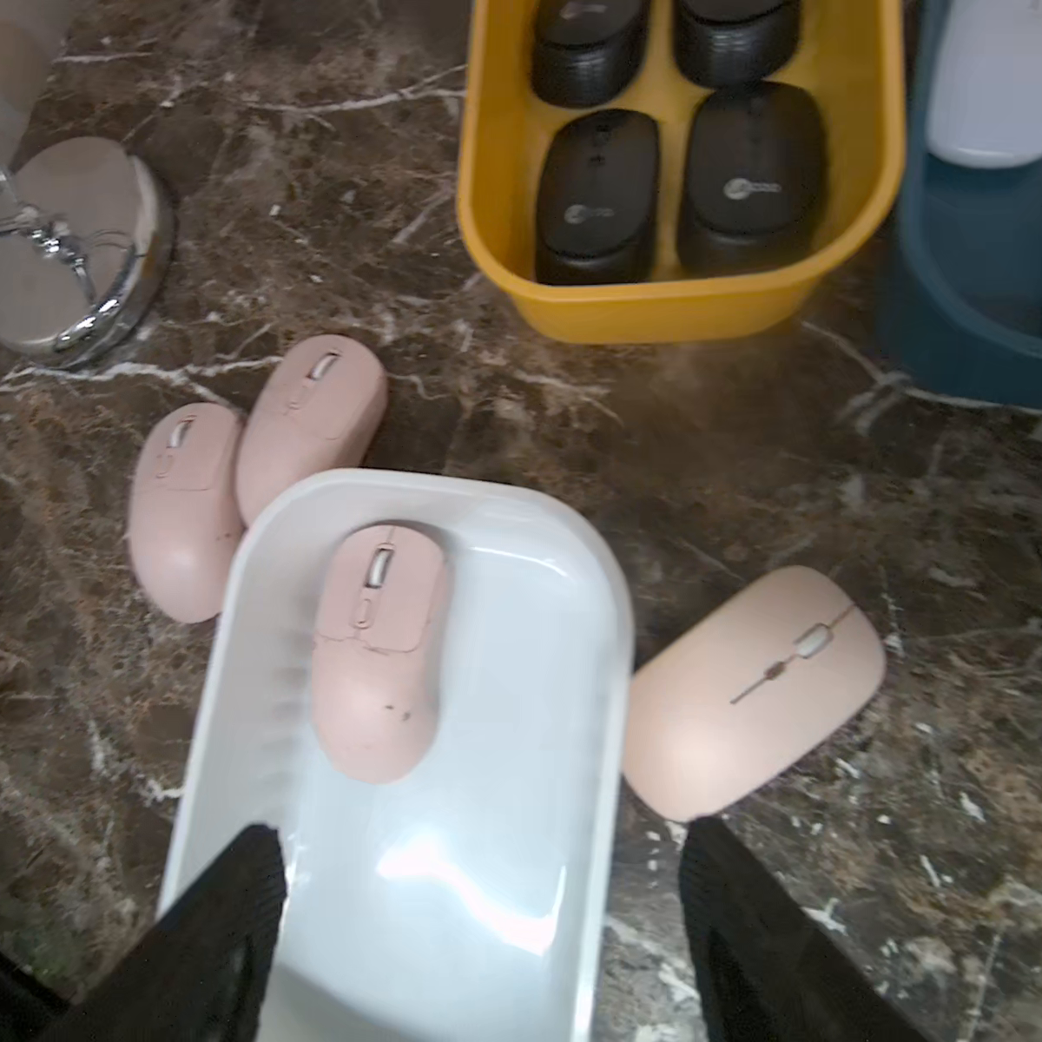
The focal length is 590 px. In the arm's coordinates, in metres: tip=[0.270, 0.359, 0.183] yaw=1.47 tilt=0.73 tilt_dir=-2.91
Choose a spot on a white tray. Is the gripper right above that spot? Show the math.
White tray: pixel (464, 913)
Where the gripper would land: (591, 732)
Offset right in the picture ~ -0.058 m
Offset up in the picture ~ -0.074 m
Picture right, in the arm's axes = (cos(yaw), sin(yaw)) = (cos(1.47), sin(1.47)) = (0.101, 0.995)
Picture up, in the arm's axes = (-sin(yaw), cos(yaw)) = (-0.995, 0.101)
Move = offset right * picture right + offset up * picture up = -0.058 * (0.101, 0.995) + (-0.074) * (-0.995, 0.101) = (0.068, -0.065) m
Target = tip + move = (0.270, 0.359) + (0.068, -0.065) = (0.338, 0.294) m
Length of the move = sqrt(0.068**2 + (-0.065)**2) = 0.094 m
Lined up (within 0.02 m)? 0.094 >= 0.02, so no
